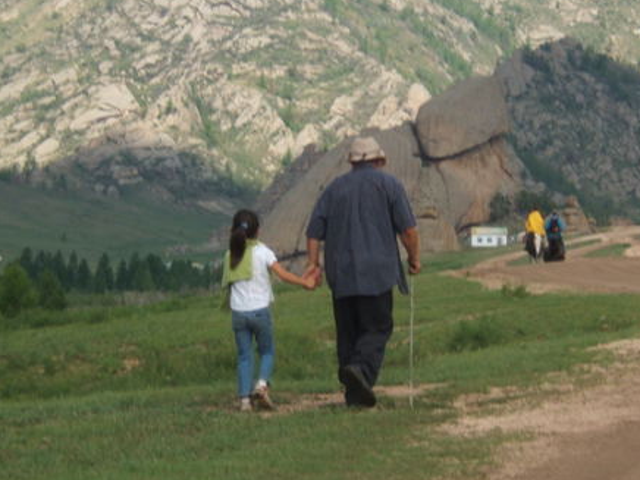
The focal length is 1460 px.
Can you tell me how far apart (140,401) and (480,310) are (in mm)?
16140

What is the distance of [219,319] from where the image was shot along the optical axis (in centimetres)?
4169

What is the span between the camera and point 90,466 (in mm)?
16075

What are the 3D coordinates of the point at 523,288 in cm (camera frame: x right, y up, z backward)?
(560, -134, -4017)

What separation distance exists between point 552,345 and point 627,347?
2.18 m

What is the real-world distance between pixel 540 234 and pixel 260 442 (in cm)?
4641

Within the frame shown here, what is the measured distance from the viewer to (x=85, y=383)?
30.2m

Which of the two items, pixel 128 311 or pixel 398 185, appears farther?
pixel 128 311

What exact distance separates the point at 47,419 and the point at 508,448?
7.94m

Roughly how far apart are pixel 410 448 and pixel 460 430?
1.28m

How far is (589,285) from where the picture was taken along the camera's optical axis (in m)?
43.7

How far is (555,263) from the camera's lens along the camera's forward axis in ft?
195

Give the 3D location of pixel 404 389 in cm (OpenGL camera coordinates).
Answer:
(124, -218, -2143)

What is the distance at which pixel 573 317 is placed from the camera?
32.0 meters

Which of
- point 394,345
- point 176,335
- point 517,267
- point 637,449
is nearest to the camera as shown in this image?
point 637,449

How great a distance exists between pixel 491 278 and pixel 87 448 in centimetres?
3550

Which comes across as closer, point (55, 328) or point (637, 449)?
point (637, 449)

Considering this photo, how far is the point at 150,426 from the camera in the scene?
61.6ft

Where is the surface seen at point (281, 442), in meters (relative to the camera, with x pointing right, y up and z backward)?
(-0.43, -2.26, -16.50)

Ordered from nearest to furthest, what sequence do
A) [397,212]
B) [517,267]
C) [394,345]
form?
1. [397,212]
2. [394,345]
3. [517,267]

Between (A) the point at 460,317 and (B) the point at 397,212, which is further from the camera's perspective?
(A) the point at 460,317

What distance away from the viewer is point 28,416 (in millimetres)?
21269

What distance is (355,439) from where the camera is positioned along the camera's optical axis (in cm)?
1644
